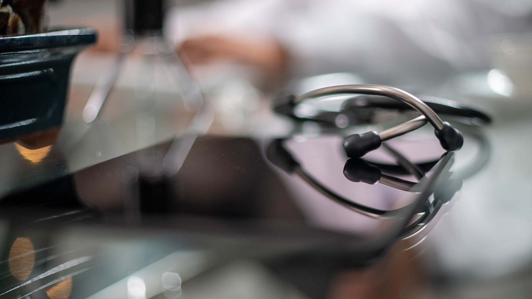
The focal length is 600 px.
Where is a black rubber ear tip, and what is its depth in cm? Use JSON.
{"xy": [361, 143], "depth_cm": 27.8}
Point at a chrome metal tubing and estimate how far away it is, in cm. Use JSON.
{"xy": [381, 92], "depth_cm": 29.4}
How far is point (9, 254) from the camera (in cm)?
20.2
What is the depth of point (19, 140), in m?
0.297
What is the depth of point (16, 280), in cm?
19.3
